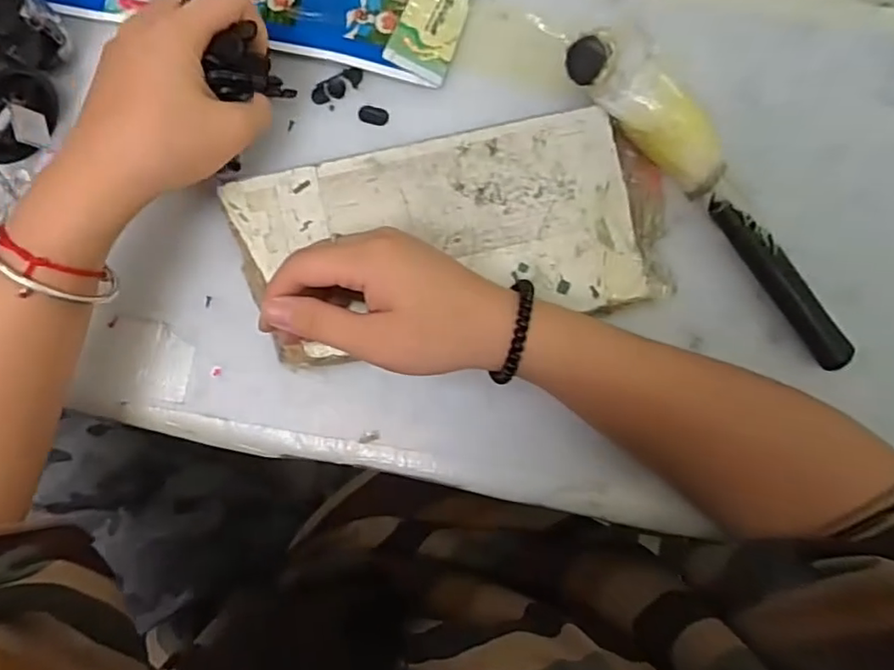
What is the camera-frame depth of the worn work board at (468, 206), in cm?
33.2
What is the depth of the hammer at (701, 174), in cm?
30.9
